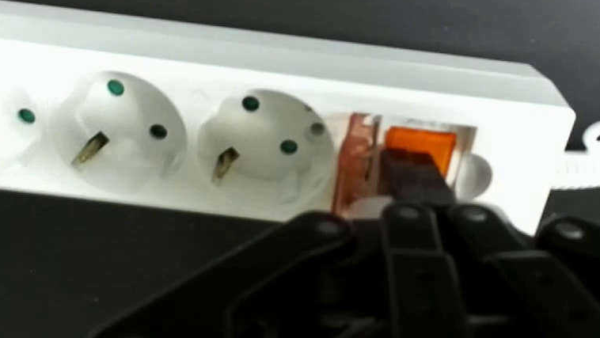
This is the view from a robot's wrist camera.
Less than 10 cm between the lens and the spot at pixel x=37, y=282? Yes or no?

no

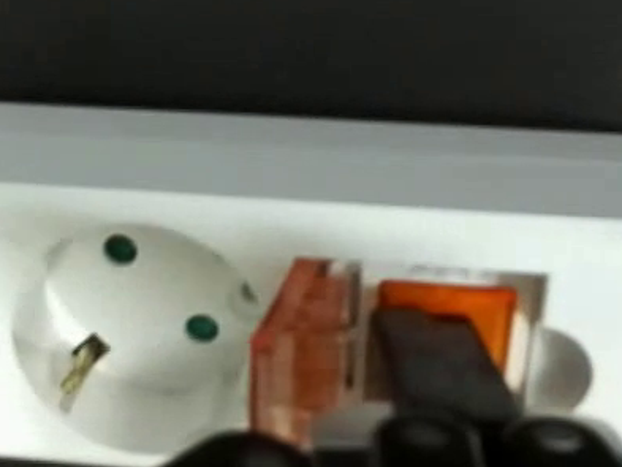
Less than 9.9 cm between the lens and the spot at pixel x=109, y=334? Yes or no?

no

